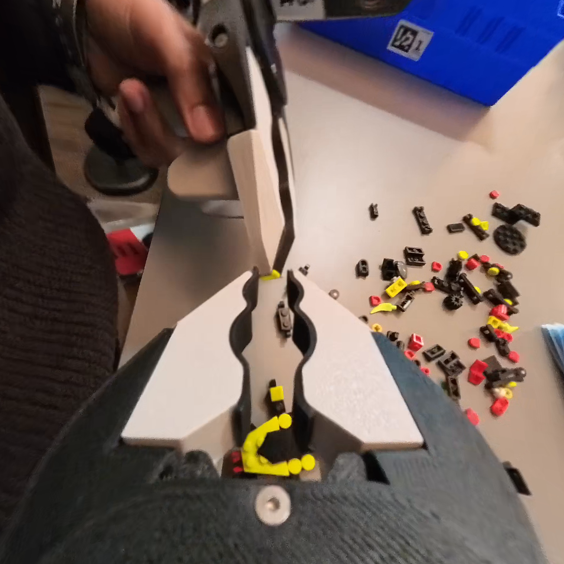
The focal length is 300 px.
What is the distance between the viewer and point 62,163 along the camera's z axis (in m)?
1.053

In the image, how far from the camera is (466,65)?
0.364m

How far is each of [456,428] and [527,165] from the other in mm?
413

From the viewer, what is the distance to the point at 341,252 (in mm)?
258

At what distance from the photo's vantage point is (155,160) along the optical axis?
19.0cm

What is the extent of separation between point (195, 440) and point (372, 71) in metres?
0.442

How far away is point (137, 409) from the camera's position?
0.220ft

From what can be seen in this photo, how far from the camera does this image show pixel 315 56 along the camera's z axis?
0.368m

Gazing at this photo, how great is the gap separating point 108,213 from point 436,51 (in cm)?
40.5

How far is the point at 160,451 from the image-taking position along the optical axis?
0.059m

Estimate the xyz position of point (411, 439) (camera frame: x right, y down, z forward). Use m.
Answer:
(0.027, 0.034, 0.063)

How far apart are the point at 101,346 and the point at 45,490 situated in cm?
13.9

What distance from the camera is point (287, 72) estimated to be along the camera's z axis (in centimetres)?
34.5

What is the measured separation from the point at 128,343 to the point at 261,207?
0.130 meters

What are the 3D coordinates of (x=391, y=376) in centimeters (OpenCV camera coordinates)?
(2.9, 2.5, 7.8)

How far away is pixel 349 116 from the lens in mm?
335

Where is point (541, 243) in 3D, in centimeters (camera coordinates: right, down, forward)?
(25.9, -3.7, 31.0)

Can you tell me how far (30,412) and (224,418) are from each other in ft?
0.455
